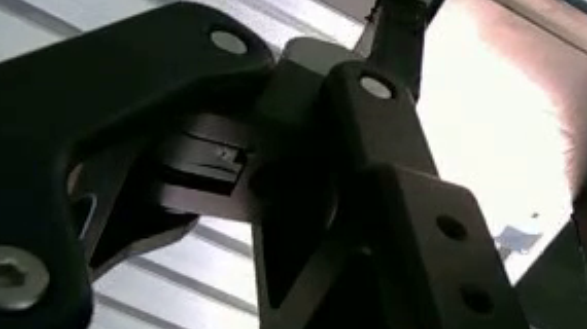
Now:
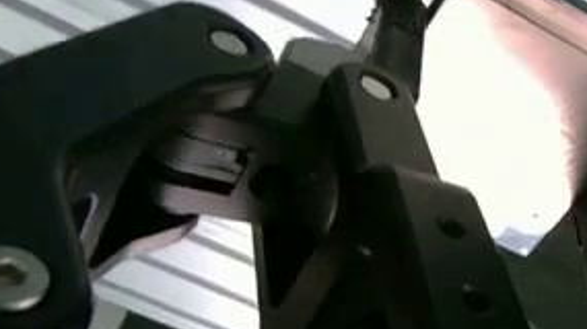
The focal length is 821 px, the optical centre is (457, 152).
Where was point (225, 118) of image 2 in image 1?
on the gripper
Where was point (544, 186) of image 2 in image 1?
moved
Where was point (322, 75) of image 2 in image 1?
on the gripper
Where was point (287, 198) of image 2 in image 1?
on the gripper
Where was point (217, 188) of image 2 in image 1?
on the gripper
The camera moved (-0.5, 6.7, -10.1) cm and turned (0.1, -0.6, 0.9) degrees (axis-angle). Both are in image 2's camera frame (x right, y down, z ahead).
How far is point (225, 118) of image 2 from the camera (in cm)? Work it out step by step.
Same point in image 1: it moves with the camera, so can't triangulate
Depth: about 10.1 cm
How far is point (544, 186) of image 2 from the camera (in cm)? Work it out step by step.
Same point in image 1: it moved, so can't triangulate
Depth: about 15.4 cm
